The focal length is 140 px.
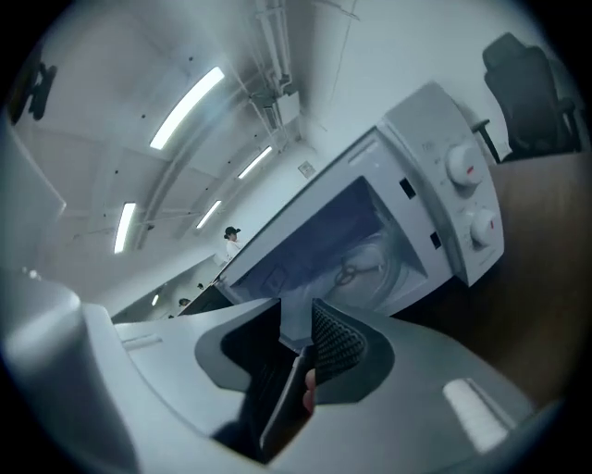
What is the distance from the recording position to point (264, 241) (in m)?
0.185

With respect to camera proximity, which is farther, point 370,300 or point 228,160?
point 228,160

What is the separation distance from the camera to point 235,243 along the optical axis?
2505 millimetres

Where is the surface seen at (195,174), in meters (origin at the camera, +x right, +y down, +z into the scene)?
(-2.592, -1.510, 3.002)

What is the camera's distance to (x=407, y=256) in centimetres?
19.1

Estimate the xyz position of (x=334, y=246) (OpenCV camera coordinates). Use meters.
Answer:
(0.119, 0.042, 0.432)

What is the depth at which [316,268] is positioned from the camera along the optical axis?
1.489 ft

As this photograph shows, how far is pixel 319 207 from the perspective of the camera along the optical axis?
6.17 inches

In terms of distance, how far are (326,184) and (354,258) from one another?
27.1 cm

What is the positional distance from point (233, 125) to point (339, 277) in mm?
3735

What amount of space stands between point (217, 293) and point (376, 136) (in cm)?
33.6

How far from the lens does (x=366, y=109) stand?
5.057 feet

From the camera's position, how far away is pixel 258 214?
5.092m

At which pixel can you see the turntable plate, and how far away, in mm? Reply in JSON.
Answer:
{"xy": [376, 268], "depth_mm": 266}

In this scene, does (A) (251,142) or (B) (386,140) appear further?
(A) (251,142)

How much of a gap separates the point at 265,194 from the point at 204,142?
2808 mm

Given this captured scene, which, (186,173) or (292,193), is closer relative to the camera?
(186,173)

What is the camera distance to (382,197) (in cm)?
14.0
